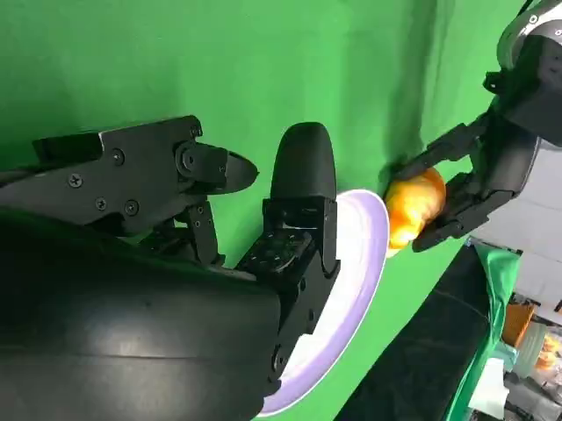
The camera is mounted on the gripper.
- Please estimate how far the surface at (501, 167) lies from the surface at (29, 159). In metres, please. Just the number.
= 0.291
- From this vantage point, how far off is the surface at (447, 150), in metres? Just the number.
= 0.275
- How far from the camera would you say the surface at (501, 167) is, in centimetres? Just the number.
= 25.7
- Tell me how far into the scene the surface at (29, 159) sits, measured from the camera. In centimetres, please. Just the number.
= 11.9
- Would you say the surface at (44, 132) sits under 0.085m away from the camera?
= no
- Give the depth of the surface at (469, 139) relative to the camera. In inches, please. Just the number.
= 10.6
